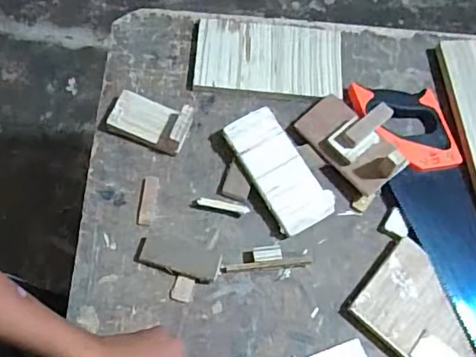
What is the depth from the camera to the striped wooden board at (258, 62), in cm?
73.8
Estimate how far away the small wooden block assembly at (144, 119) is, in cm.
68.0
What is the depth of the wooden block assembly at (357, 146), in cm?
67.3
